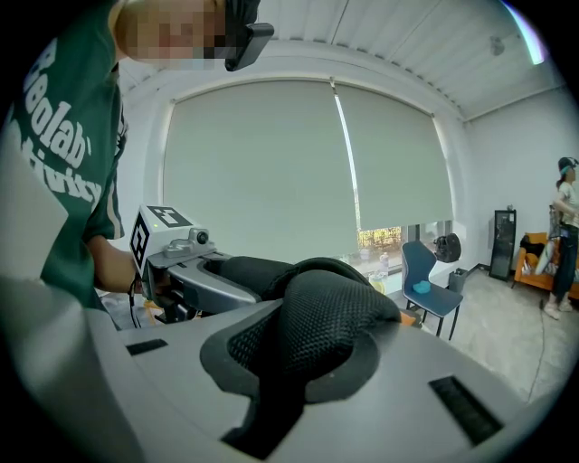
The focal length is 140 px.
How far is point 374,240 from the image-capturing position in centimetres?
140.2

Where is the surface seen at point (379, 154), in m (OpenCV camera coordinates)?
(0.918, -0.806, 1.177)

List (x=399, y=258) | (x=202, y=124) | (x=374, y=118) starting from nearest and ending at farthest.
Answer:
(x=202, y=124) < (x=374, y=118) < (x=399, y=258)

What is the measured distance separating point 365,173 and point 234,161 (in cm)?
120.9

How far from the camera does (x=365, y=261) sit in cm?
140.9

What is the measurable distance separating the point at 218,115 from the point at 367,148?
5.026ft

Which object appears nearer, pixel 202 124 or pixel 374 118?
pixel 202 124

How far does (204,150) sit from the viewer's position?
1.025m

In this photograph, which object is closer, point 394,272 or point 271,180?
point 271,180

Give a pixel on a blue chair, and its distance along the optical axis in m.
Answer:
(417, 260), 0.927 m

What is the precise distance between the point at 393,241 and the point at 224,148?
2059 millimetres

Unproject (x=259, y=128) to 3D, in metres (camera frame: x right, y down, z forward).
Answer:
(-0.298, -0.932, 1.057)

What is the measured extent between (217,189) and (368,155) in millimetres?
1469

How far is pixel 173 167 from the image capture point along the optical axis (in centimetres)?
100.5

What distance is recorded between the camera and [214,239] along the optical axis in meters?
1.091

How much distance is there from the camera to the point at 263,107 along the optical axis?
1.043m

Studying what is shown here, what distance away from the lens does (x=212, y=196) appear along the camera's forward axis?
1.065 meters

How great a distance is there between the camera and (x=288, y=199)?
1123mm
